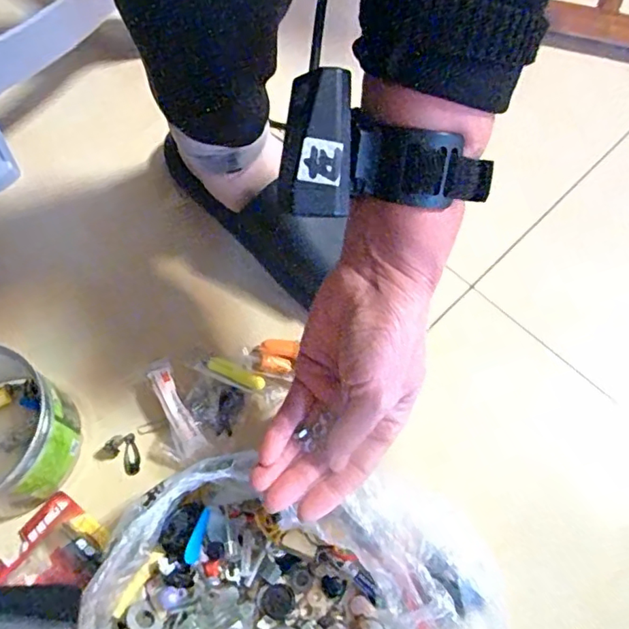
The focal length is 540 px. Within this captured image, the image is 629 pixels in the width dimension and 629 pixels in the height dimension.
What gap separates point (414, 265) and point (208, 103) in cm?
18.9

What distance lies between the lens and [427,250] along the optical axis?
274mm

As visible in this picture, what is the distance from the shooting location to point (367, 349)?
27.6cm

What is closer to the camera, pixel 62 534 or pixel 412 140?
pixel 412 140

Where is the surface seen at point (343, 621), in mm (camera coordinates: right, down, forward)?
(18, 195, 341)

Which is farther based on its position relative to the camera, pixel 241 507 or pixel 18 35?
pixel 18 35

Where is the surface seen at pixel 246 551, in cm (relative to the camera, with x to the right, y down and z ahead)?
(-4.6, 15.8, 35.8)

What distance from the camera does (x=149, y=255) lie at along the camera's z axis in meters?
0.483

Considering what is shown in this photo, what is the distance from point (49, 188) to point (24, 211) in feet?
0.108

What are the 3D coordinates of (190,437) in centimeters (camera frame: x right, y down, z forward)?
(-8.8, 8.7, 38.2)

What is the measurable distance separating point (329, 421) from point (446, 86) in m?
0.195

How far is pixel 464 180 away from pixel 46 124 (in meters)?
0.432

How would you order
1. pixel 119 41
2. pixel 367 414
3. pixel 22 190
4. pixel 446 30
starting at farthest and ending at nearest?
pixel 119 41
pixel 22 190
pixel 367 414
pixel 446 30

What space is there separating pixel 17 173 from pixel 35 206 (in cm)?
3.2

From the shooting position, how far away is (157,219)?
1.667ft

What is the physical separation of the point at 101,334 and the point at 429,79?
32.1 centimetres

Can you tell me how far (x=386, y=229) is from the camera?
10.83 inches

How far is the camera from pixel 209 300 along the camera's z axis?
45.2cm

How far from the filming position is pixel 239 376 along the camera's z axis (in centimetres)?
40.8

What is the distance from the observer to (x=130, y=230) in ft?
1.647

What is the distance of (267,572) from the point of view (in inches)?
13.89

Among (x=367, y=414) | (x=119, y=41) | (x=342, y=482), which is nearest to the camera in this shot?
(x=367, y=414)
